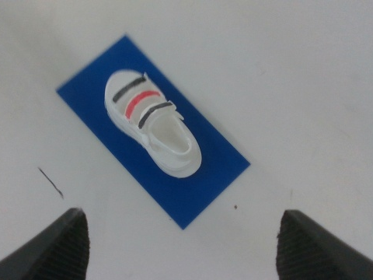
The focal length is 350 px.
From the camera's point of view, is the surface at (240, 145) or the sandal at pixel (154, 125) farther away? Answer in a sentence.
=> For the sandal at pixel (154, 125) versus the surface at (240, 145), the deeper object is the surface at (240, 145).
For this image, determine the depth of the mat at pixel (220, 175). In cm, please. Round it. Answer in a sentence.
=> The distance from the camera to the mat at pixel (220, 175) is 37 centimetres.
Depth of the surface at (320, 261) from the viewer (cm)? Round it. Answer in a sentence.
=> Looking through the camera, the surface at (320, 261) is about 9 centimetres away.
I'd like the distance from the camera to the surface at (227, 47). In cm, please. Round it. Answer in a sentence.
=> Looking through the camera, the surface at (227, 47) is about 40 centimetres away.
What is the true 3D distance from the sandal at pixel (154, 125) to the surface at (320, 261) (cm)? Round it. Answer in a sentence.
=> Taking depth into account, the sandal at pixel (154, 125) and the surface at (320, 261) are 25 centimetres apart.
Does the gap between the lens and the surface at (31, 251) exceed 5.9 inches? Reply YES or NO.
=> NO.
